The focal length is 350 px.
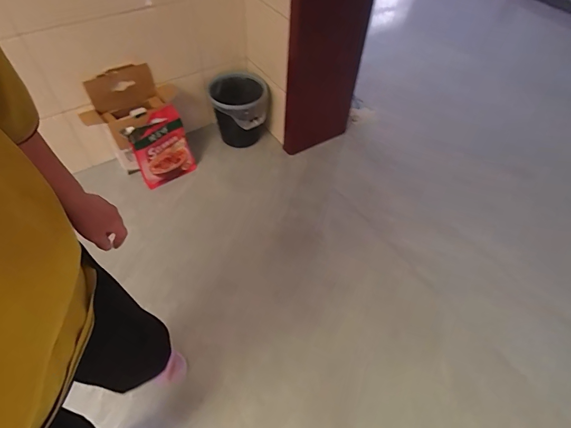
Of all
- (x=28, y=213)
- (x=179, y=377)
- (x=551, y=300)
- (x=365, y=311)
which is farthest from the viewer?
(x=551, y=300)

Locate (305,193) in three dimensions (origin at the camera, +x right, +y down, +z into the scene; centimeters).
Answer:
(8.8, -9.2, 154.5)

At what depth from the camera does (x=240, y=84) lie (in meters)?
1.580

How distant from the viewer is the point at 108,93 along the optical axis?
1.339 metres

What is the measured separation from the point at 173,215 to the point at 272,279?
0.506 m

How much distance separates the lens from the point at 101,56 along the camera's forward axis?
1.287m

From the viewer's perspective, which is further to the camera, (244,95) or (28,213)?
(244,95)

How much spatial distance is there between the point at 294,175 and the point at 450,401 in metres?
1.039

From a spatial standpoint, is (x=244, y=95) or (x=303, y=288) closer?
(x=303, y=288)

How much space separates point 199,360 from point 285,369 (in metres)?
0.267

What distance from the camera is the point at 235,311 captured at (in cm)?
116.7

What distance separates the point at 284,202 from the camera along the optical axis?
1.522 m

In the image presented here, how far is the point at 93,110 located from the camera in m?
1.340

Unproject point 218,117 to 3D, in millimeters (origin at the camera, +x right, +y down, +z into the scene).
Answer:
(-308, -446, 1608)

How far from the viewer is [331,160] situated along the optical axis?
1639 mm

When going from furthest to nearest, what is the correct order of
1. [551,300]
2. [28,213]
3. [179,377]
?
[551,300]
[179,377]
[28,213]

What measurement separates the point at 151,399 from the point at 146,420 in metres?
0.051

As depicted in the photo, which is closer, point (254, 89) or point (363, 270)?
point (363, 270)

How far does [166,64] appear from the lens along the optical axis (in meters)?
1.568

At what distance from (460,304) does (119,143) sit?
4.705 ft

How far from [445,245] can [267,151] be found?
34.71 inches

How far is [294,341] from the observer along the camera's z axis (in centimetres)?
111.7

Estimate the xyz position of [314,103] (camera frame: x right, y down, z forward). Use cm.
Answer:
(12.8, -48.7, 153.1)
